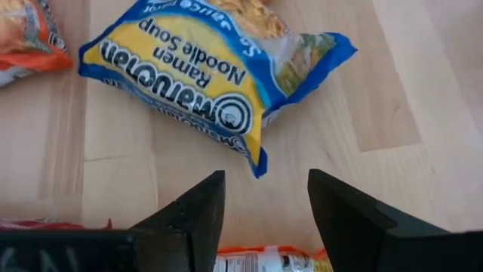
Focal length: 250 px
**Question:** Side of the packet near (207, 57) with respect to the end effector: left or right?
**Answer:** Left.

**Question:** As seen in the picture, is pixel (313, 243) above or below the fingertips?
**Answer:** Below.

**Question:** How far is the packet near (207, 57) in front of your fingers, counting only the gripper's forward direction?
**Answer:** Around 0.035 m.

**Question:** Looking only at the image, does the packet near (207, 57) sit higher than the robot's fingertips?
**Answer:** Yes.

